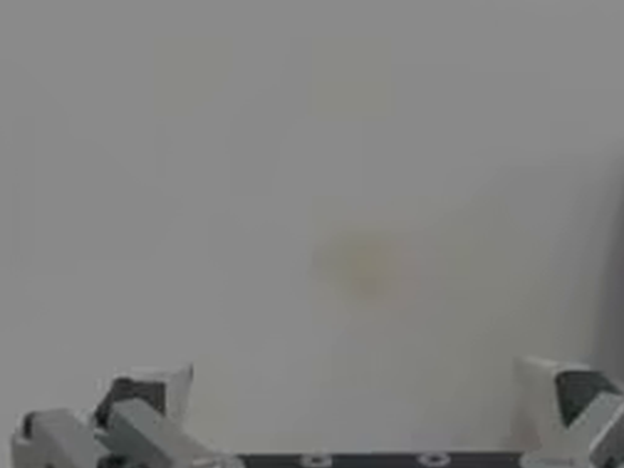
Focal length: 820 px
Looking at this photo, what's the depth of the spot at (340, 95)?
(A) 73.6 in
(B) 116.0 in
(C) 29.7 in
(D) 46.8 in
(C) 29.7 in
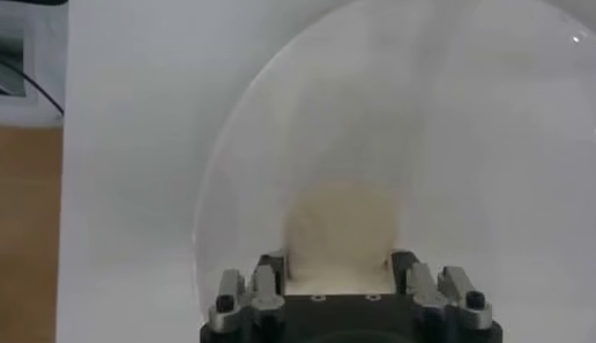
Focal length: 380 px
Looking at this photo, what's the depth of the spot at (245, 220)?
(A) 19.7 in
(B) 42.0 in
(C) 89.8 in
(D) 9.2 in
(D) 9.2 in
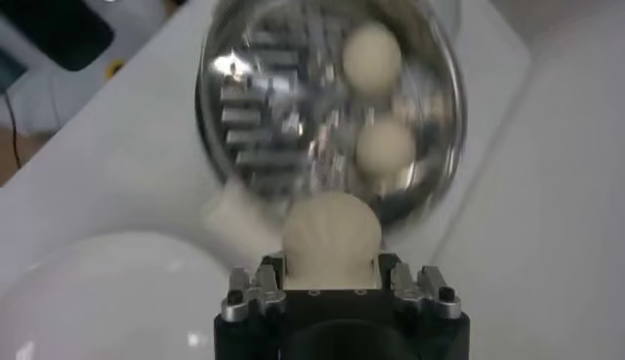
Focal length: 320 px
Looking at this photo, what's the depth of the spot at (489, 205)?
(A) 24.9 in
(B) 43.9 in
(A) 24.9 in
